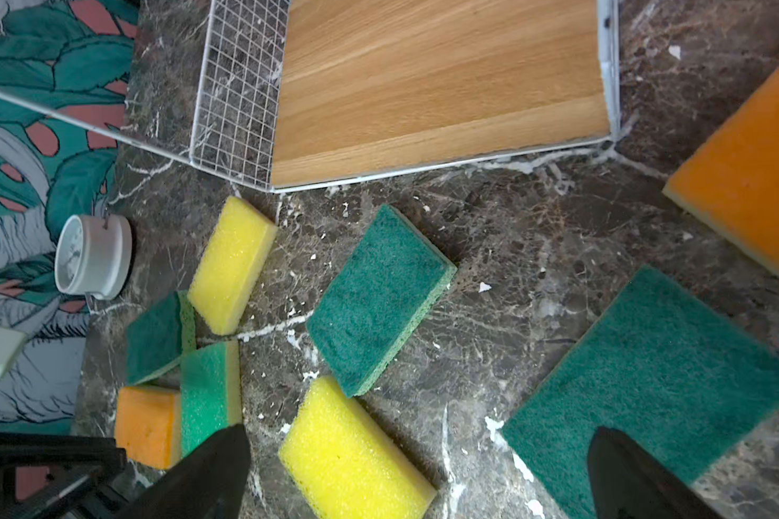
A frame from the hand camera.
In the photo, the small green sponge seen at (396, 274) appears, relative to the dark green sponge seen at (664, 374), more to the left.
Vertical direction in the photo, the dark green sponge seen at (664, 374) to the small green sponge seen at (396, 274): up.
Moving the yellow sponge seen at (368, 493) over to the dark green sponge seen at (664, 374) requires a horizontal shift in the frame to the right.
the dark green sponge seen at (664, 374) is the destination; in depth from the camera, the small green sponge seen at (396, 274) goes closer
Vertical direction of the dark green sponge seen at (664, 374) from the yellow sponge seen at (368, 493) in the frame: up
